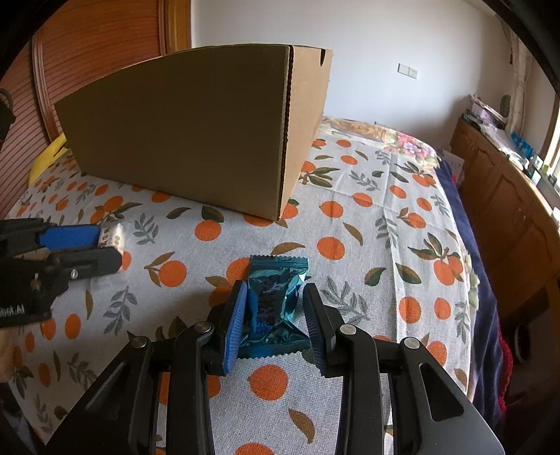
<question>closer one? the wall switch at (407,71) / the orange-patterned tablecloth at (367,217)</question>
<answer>orange-patterned tablecloth</answer>
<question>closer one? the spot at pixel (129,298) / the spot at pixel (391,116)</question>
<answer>spot at pixel (129,298)</answer>
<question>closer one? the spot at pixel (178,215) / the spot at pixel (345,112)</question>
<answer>spot at pixel (178,215)</answer>
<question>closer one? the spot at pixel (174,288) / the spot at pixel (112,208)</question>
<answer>spot at pixel (174,288)</answer>
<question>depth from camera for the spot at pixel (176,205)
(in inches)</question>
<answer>6.9</answer>
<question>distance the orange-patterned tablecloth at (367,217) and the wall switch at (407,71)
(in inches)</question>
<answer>73.5</answer>
